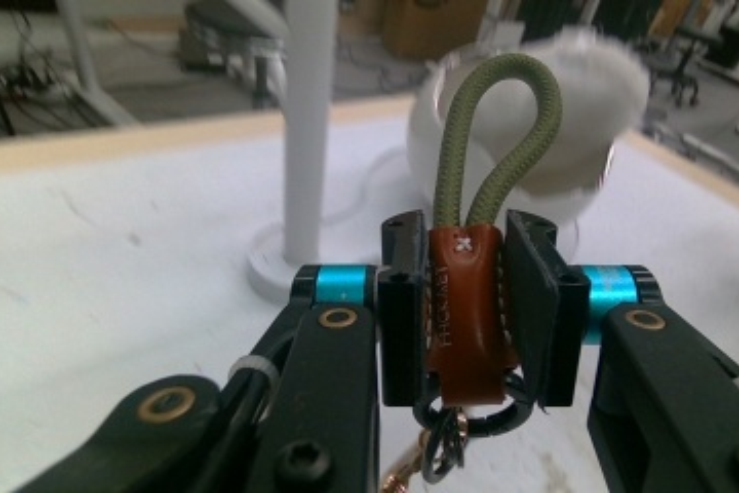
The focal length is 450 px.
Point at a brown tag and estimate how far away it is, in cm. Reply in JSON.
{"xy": [471, 354], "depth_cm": 9.0}
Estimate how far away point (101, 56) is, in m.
1.824
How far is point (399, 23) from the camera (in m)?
2.499
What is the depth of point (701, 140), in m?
2.599
